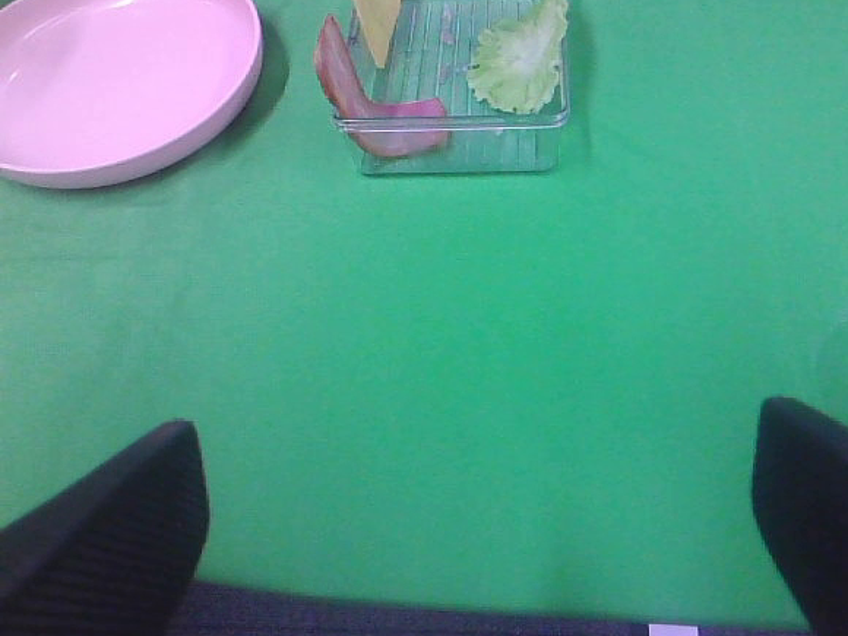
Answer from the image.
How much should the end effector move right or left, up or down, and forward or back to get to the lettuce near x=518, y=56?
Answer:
right: 4.2 cm / up: 3.1 cm / forward: 40.8 cm
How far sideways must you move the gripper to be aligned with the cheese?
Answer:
left: 5.2 cm
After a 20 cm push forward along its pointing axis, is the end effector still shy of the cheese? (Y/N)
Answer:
Y
